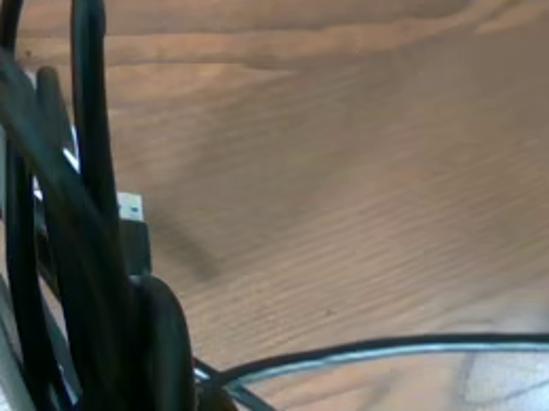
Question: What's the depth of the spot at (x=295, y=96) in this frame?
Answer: ~37.0 centimeters

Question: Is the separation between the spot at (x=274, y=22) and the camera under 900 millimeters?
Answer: yes

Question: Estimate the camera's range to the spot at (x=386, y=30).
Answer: ~40.6 centimeters

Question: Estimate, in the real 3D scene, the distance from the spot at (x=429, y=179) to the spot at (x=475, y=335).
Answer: ~10.5 centimeters

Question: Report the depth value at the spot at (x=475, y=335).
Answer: ~45.3 centimeters

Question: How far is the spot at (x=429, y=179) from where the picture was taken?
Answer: ~42.7 centimeters

